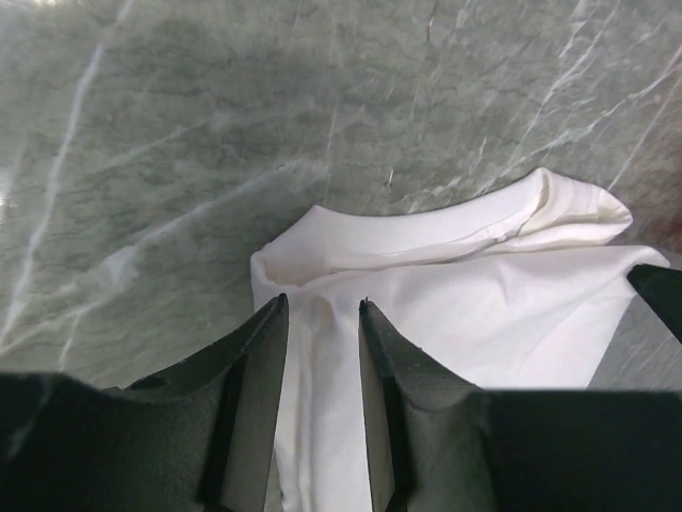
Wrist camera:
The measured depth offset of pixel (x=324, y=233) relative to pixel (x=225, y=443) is 11 cm.
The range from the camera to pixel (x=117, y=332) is 17 cm.
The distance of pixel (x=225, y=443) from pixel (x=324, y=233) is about 12 cm.
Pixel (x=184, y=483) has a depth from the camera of 6 cm.
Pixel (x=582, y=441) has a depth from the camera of 3 cm.
